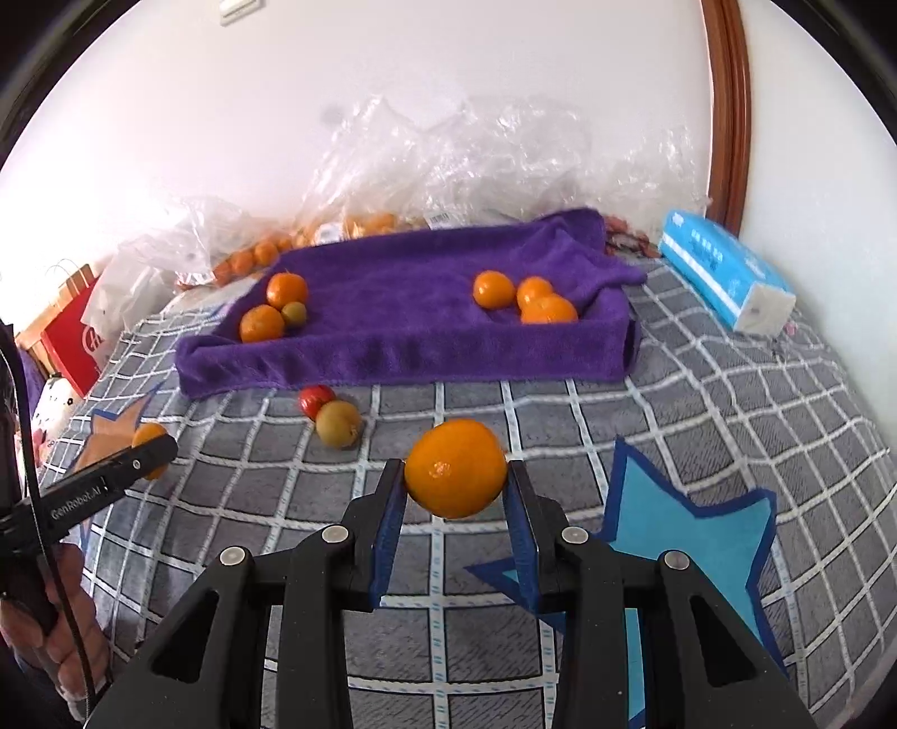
<question>If they were exactly equal in size, which would fill less of the frame: the round orange at 456,469 or the blue tissue pack?</question>
<answer>The blue tissue pack</answer>
<question>For a person standing opposite the camera and facing it, which side of the round orange at 456,469 is the blue tissue pack on from their point of view, left or right?</question>
<answer>Left</answer>
<question>Which side edge, left or right, would the blue tissue pack leave the frame through if it took the longest horizontal path out?</question>
<answer>Left</answer>
<question>If a portrait-mode effect kept the foreground crisp and blurred the background, which of the blue tissue pack or the round orange at 456,469 would end up blurrier?</question>
<answer>The blue tissue pack</answer>
<question>If you spun the picture half a turn, which of the round orange at 456,469 or the blue tissue pack would sit higher in the frame?</question>
<answer>The round orange</answer>
